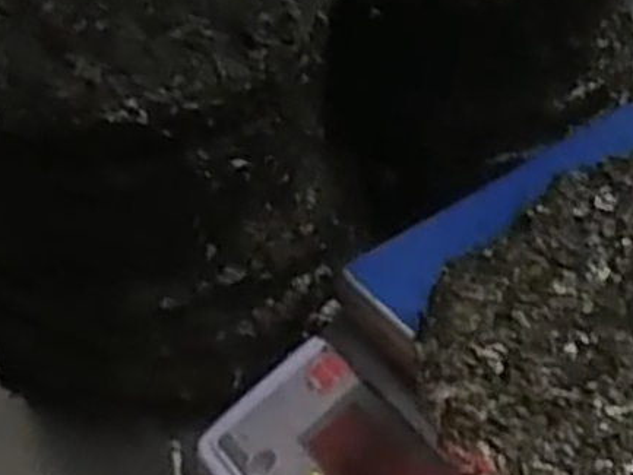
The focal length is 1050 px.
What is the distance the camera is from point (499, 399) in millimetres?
387

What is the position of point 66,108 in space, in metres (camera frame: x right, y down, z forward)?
(-0.107, -0.056, 0.463)

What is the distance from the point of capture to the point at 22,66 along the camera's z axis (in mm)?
475

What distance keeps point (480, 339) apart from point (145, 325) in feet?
0.688

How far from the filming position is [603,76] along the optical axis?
0.622m

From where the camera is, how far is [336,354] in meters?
0.510

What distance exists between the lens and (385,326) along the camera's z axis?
48.1 centimetres

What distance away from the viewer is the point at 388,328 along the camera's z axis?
0.480m

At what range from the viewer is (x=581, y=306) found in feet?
1.384

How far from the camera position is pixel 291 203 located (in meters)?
0.568

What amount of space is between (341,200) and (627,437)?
0.861 feet

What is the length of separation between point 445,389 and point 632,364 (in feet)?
0.241

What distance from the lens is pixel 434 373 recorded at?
0.395m

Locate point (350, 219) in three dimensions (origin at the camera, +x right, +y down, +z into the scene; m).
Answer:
(0.020, -0.010, 0.597)

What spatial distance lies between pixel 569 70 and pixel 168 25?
0.238 m

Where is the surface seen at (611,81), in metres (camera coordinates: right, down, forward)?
(0.182, -0.096, 0.629)
